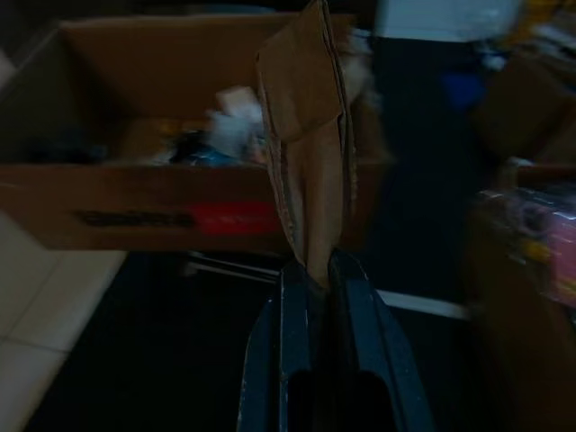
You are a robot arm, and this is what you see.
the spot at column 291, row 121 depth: 12 centimetres
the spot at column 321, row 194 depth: 10 centimetres
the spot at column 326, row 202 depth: 10 centimetres
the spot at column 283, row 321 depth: 7 centimetres
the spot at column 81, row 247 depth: 48 centimetres
